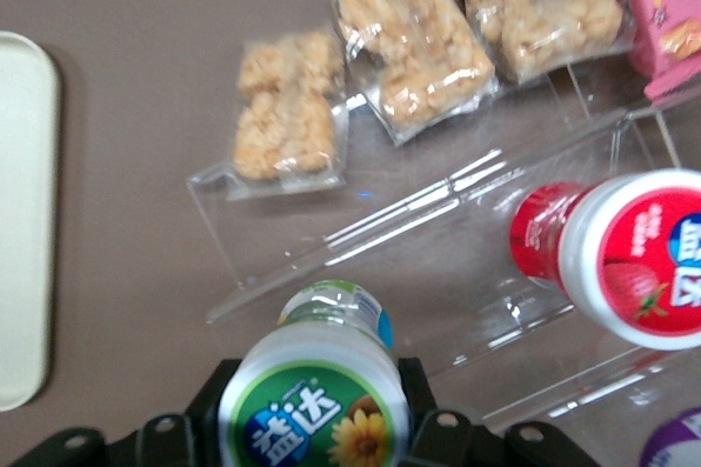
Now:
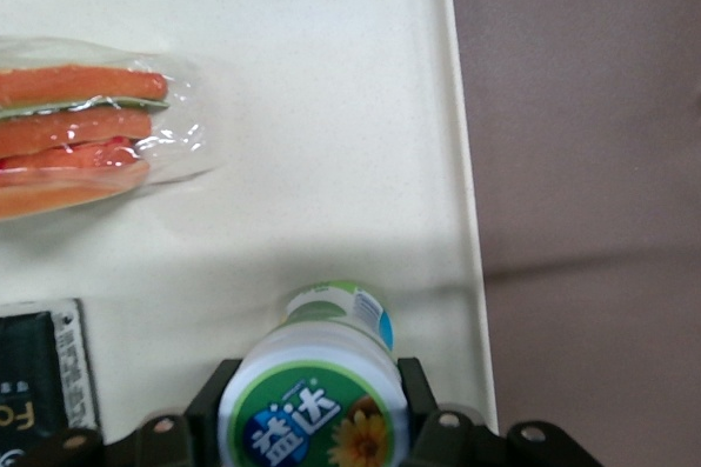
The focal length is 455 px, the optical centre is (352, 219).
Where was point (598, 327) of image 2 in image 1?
[124, 308]
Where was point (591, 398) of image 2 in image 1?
[115, 352]
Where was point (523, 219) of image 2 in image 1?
[91, 233]
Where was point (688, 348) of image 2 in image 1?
[174, 332]
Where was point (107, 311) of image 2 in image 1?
out of view
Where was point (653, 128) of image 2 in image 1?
[171, 194]
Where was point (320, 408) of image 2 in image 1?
moved
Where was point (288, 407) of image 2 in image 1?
moved
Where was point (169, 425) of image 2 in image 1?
on the gripper
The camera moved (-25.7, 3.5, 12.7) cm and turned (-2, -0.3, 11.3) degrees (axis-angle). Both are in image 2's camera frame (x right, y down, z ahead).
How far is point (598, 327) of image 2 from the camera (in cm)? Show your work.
In image 1: (124, 308)
Lens distortion: small
Without the rotation = (124, 308) rotated by (2, 0.3, -11.3) degrees = (149, 334)
Shift in x = 149 − 598 = -449 px
Pixels from centre = 149 − 352 = -203 px
Depth = (focal length × move right − pixels from centre × move ahead) / shift = (455 × (-25.7) − (-203) × 12.7) / (-449) = (-11693.5 − (-2578.1)) / (-449) = -9115.4 / (-449) = 20.3 cm
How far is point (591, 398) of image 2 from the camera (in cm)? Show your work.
In image 1: (115, 352)
Lens distortion: small
Without the rotation = (115, 352) rotated by (2, 0.3, -11.3) degrees = (149, 378)
Shift in x = 149 − 591 = -442 px
Pixels from centre = 149 − 352 = -203 px
Depth = (focal length × move right − pixels from centre × move ahead) / shift = (455 × (-25.7) − (-203) × 12.7) / (-442) = (-11693.5 − (-2578.1)) / (-442) = -9115.4 / (-442) = 20.6 cm
